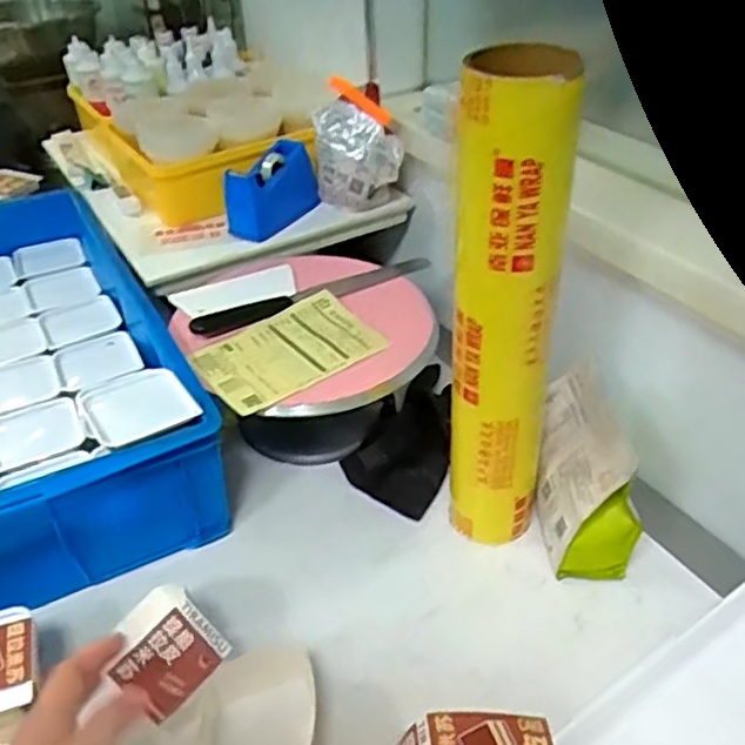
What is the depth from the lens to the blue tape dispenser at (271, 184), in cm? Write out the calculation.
Edge pixels: (226, 219), (312, 165)
True size across the line of sight ~ 13.5 cm
Apparent size = sqrt((312 - 226)**2 + (219 - 165)**2) = 102 px
Focal length ~ 750 px
Distance = focal length * true size / apparent size = 750 * 13.5 / 102 = 99.3 cm
